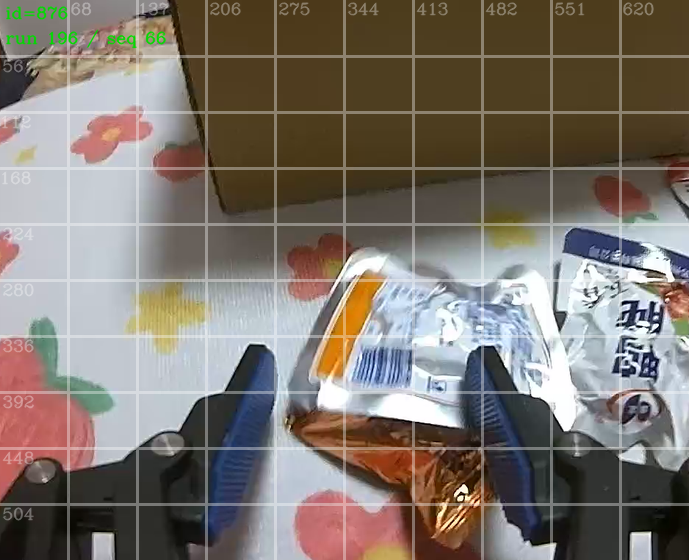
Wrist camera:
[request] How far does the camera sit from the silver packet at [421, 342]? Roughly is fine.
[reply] 13 cm.
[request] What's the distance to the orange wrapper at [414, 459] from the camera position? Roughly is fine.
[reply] 11 cm.
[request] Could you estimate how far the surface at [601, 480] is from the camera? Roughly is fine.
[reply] 6 cm.
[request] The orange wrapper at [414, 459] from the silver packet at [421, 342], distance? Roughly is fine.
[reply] 3 cm.
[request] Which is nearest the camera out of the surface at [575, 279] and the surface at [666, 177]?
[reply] The surface at [575, 279].
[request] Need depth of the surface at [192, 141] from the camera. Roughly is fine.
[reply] 23 cm.
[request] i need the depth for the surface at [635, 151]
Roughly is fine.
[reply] 20 cm.
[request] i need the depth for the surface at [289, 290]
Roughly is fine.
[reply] 17 cm.
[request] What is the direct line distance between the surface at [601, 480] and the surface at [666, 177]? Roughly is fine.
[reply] 22 cm.
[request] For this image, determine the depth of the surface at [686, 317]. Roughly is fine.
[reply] 13 cm.
